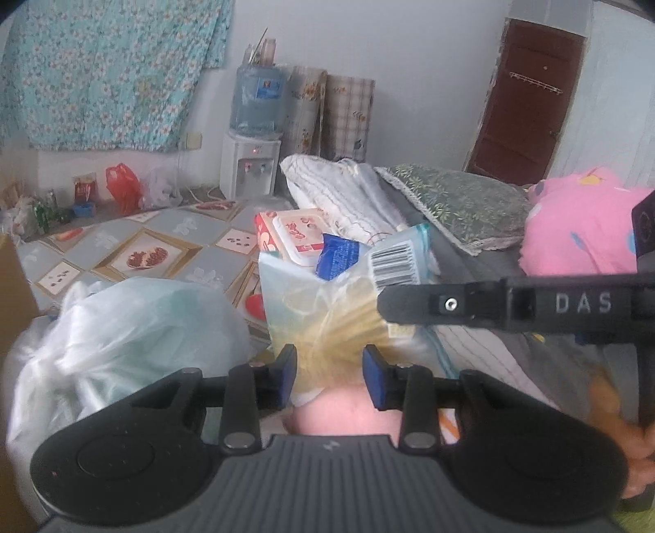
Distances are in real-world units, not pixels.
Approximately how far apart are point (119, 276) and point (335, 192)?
33.9cm

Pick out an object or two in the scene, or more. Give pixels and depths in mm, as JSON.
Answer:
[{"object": "white plastic bag", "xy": [123, 328], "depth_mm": 155}, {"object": "red tissue pack", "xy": [293, 234], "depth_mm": 390}, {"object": "blue pouch", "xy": [340, 255], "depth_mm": 318}]

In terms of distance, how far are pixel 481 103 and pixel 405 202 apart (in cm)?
242.7

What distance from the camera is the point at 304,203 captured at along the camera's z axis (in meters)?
0.518

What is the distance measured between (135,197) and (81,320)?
5.034 ft

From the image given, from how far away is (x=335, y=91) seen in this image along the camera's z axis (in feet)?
4.849

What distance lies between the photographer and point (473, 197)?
0.608 meters

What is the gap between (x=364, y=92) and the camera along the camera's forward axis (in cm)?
150.0

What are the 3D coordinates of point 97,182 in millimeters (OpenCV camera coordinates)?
(-1284, -555, 1266)

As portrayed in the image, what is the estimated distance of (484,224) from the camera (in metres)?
0.544

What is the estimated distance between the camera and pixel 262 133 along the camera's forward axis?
55.50 inches

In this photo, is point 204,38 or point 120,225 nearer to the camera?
point 120,225

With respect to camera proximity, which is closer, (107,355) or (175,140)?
(107,355)

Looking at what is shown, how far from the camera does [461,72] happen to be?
183.8cm

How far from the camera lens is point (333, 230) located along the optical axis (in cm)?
41.5

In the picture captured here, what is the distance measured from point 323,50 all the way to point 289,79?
12.31 inches

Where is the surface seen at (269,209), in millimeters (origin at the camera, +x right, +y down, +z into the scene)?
(-111, -135, 544)

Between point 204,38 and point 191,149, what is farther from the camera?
point 191,149
